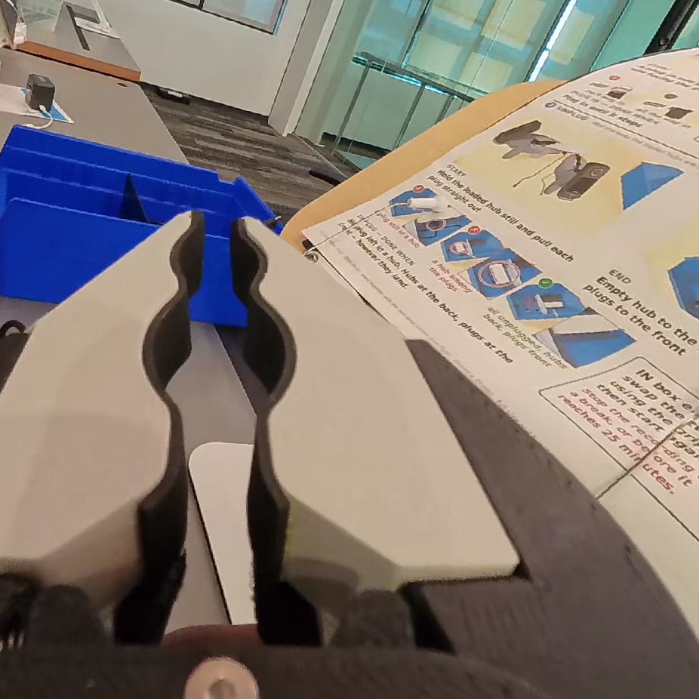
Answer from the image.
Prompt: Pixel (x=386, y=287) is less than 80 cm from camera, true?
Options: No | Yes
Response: Yes

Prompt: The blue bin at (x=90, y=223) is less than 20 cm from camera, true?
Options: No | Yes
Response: No

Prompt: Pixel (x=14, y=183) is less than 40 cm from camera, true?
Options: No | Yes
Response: No

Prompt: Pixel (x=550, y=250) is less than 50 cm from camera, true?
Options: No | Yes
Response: Yes

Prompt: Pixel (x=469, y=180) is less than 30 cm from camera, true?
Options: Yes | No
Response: No

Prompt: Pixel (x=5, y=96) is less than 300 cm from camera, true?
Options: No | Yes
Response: Yes

